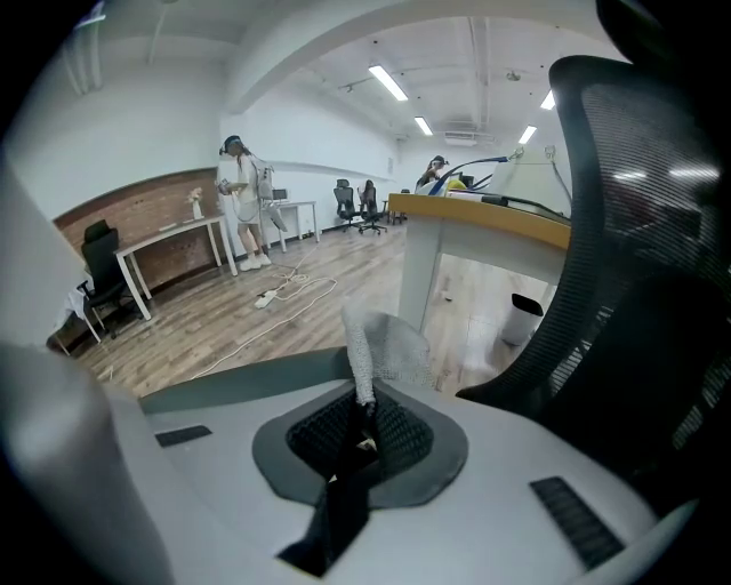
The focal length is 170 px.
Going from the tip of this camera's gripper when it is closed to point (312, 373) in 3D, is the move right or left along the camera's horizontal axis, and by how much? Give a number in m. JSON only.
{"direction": "left", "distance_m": 0.037}

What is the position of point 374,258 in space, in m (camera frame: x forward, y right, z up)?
(2.237, 0.086, 0.474)

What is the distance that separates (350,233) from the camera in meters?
3.68

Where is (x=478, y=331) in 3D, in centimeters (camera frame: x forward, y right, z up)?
(103.2, 74.4, -25.1)

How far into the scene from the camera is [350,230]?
158.41 inches

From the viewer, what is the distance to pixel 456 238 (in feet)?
0.64

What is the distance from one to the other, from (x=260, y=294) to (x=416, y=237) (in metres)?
1.59

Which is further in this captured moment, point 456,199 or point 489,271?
point 489,271

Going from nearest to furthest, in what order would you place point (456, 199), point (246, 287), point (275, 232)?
point (456, 199), point (246, 287), point (275, 232)

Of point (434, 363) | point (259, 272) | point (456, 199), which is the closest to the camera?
point (456, 199)

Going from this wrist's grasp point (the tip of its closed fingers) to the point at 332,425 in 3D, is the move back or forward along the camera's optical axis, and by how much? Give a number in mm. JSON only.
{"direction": "back", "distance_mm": 31}

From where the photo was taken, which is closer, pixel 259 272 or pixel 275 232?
pixel 259 272

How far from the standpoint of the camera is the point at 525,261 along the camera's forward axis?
15.2 cm

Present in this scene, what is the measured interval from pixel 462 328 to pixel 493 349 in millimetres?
246

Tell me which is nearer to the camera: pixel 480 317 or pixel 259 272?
pixel 480 317

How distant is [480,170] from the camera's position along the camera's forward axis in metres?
3.48

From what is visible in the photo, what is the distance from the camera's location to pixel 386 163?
4.51m

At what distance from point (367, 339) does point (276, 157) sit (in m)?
3.37

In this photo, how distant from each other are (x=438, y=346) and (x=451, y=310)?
1.408 feet

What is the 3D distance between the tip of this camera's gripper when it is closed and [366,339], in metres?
0.03

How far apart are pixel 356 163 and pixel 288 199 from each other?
2.25m

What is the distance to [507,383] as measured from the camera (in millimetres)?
140

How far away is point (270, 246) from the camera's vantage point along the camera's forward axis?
271.6cm

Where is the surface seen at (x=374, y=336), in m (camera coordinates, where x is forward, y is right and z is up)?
(0.120, 0.005, -0.030)

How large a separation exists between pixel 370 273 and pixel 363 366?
68.32 inches

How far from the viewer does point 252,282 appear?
5.358 ft

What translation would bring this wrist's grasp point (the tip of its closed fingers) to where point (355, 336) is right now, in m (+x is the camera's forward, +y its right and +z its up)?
(0.010, -0.001, 0.024)
